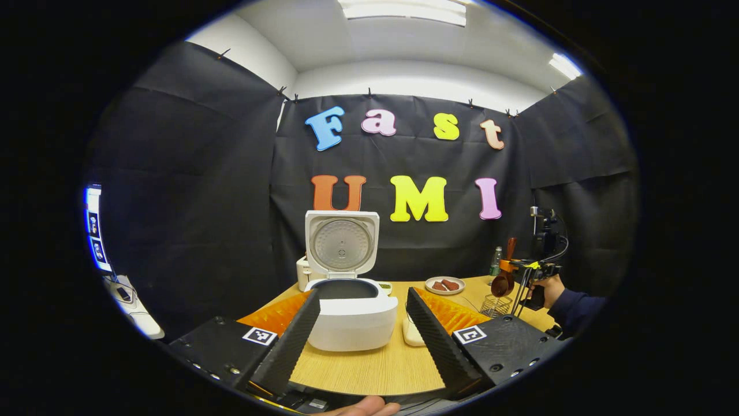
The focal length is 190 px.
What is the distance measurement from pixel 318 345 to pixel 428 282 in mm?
663

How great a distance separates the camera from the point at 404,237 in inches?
40.06

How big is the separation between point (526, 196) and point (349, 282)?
130.6 centimetres

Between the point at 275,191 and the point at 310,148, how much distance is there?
376mm

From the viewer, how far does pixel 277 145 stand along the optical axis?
1.006 metres

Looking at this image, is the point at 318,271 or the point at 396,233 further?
the point at 396,233

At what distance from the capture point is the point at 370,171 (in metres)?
1.054

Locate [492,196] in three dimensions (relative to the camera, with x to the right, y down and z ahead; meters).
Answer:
(0.780, -0.112, 0.975)

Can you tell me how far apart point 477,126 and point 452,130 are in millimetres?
233

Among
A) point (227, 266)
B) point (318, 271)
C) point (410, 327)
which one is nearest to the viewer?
point (410, 327)

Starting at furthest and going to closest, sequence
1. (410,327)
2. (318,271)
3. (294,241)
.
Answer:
(294,241), (318,271), (410,327)

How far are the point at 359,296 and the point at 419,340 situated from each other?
0.239m

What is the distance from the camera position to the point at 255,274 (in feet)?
2.731

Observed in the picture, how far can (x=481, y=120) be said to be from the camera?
1.024 meters

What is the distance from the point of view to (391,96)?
1046 millimetres

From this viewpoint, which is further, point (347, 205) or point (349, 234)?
point (347, 205)

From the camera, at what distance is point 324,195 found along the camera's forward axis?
1.035 meters

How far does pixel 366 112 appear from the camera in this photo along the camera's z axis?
3.457 ft

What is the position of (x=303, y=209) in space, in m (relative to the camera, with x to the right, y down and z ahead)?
(-0.379, -0.015, 1.015)

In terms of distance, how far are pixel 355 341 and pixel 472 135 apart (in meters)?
1.386

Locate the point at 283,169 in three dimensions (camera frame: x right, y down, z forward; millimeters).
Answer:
(-522, -294, 1006)

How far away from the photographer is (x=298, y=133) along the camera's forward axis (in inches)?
40.81

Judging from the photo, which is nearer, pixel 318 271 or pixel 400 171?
pixel 318 271
